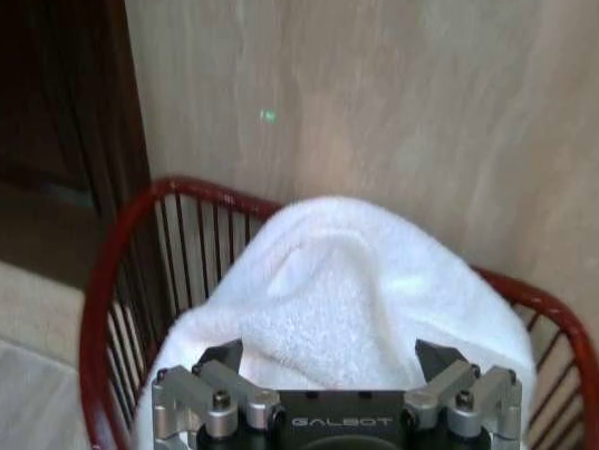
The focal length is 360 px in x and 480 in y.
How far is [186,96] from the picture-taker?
0.34 meters

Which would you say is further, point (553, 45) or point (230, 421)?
point (553, 45)

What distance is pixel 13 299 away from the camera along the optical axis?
29.14 inches

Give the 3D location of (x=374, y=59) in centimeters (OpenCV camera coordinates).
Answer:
(5.8, -9.5, 27.9)

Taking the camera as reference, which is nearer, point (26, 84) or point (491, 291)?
point (491, 291)

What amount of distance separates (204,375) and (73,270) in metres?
0.70

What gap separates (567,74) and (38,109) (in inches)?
25.76

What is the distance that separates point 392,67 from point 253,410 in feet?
0.73

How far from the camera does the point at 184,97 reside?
0.34 meters

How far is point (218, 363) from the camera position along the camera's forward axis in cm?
16.1

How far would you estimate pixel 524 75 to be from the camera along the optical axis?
0.25 metres

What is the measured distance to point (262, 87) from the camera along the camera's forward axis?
31.7 cm

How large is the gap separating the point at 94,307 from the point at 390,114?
24.7 centimetres

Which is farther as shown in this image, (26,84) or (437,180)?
(26,84)

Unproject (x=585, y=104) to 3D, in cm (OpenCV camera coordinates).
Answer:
(20.2, -6.4, 25.0)

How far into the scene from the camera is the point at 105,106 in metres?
0.35

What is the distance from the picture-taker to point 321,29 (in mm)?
281

